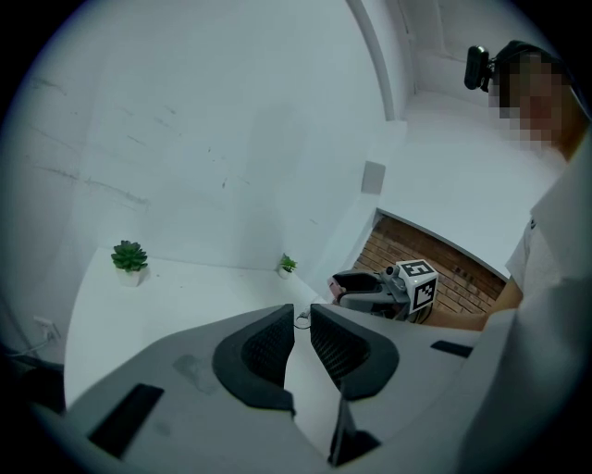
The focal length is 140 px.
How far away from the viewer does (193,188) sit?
28.3cm

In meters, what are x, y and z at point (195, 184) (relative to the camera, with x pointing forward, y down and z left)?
(0.282, -0.129, 0.248)

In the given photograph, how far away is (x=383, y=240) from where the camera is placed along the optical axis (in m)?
0.99

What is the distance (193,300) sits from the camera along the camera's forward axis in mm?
252

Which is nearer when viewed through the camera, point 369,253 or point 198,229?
point 198,229

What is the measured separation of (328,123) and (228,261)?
0.66m

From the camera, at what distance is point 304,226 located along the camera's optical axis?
67.6cm

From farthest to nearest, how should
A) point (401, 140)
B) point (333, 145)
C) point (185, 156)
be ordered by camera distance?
1. point (401, 140)
2. point (333, 145)
3. point (185, 156)

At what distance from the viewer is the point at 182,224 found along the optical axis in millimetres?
297

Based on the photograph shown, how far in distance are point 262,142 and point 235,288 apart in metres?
0.43

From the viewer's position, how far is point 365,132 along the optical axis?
0.68 m

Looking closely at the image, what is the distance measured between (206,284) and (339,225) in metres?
0.86

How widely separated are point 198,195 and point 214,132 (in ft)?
0.52

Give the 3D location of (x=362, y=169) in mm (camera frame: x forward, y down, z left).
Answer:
(840, -458, -428)

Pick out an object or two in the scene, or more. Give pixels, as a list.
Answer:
- tape (302, 322)

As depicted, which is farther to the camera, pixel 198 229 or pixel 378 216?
pixel 378 216

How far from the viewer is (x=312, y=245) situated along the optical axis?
815 mm

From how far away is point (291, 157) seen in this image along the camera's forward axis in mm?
443
